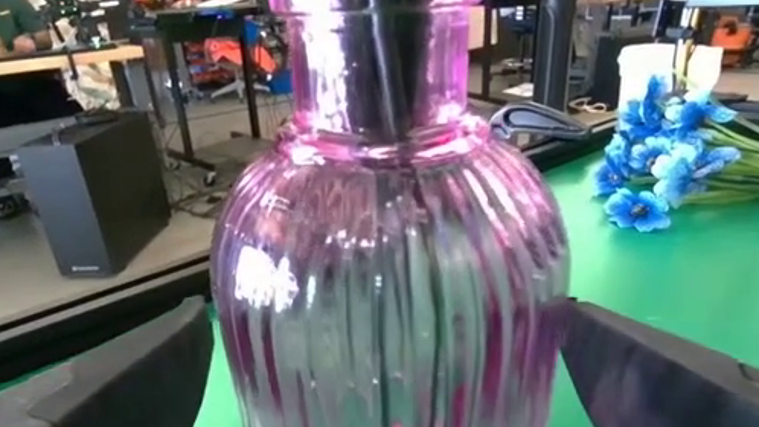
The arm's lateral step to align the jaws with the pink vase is 4mm left.
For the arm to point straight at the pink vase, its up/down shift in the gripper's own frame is 29mm up.
